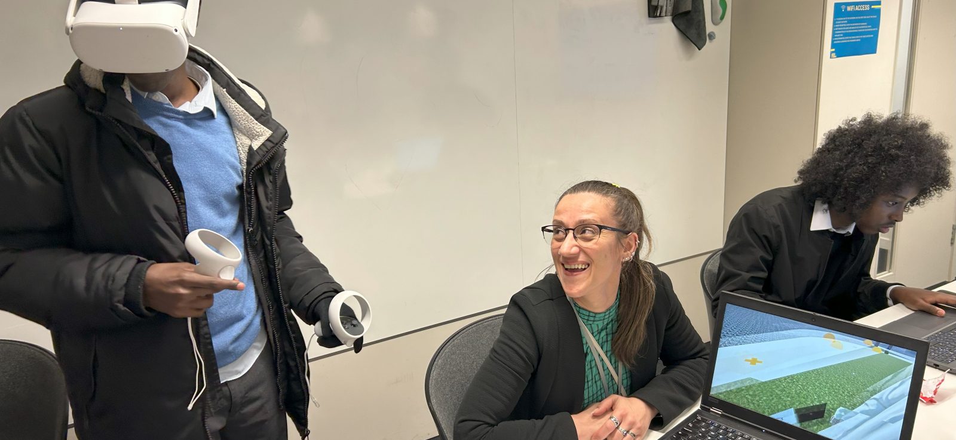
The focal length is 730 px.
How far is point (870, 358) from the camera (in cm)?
108.1
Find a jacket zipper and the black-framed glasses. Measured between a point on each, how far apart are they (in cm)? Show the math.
Jacket zipper: pixel (259, 264), depth ≈ 121.5 cm
Black-framed glasses: pixel (578, 232), depth ≈ 132.7 cm
Difference in the image plane ≈ 55.0 cm
Depth difference = 132.7 - 121.5 = 11.2 cm
Total distance = sqrt(difference in the image plane^2 + depth difference^2) = sqrt(55.0^2 + 11.2^2) = 56.1 cm
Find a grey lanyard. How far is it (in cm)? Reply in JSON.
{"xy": [602, 356], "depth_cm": 132.7}
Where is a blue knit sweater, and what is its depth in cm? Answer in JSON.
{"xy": [213, 209], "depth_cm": 114.5}
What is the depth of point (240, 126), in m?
1.203
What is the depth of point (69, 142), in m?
1.018
